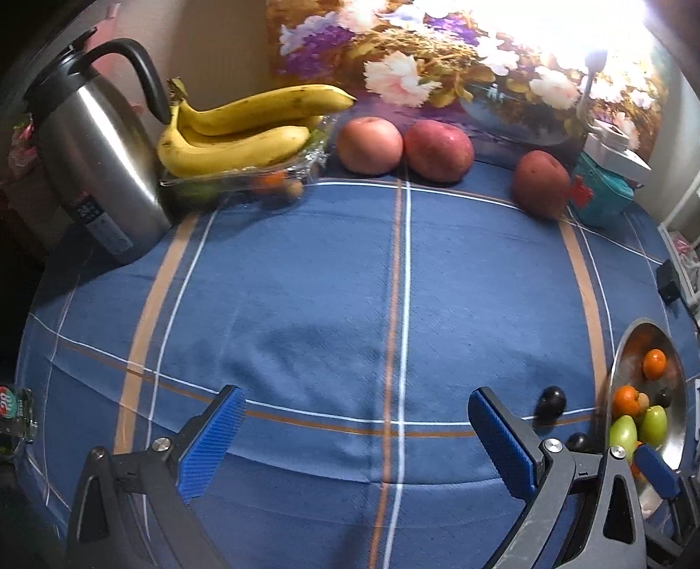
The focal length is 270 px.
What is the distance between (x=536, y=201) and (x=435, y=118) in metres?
0.156

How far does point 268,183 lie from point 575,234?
0.362 m

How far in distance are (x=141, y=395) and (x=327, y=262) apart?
0.680 feet

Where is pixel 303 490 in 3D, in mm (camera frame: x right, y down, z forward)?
(-34, 123, 149)

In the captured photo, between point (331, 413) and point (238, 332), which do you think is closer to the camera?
point (331, 413)

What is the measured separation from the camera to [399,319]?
201mm

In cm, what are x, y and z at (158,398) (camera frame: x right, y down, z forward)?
(-16.4, 7.6, 17.2)

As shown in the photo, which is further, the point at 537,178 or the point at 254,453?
the point at 537,178

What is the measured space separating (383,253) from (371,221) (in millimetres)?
38

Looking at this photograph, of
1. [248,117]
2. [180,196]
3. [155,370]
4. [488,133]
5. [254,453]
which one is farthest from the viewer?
[488,133]

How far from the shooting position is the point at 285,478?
152 millimetres

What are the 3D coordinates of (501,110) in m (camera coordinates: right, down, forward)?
(0.183, -0.245, 0.229)

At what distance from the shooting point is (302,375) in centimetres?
18.4

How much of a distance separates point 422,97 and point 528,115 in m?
0.142

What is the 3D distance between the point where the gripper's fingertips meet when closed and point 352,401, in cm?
5.4

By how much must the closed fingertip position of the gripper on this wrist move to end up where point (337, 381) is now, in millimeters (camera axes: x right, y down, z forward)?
(-11, 17, 52)

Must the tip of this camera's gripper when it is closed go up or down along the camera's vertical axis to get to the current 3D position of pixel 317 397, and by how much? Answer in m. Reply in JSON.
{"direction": "down", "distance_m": 0.027}

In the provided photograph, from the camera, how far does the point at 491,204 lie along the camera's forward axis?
25.5cm

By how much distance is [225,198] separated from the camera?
254mm

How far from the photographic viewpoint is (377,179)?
268mm

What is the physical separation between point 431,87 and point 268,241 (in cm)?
25.9

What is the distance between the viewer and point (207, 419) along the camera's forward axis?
0.079 meters

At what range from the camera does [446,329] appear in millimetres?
197

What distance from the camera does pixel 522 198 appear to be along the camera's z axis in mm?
246

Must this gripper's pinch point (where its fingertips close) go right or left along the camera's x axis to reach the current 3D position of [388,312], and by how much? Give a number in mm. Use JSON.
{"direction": "right", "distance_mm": 26}

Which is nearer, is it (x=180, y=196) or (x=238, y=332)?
(x=238, y=332)

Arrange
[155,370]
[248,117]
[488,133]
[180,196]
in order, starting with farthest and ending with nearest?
[488,133] → [180,196] → [248,117] → [155,370]
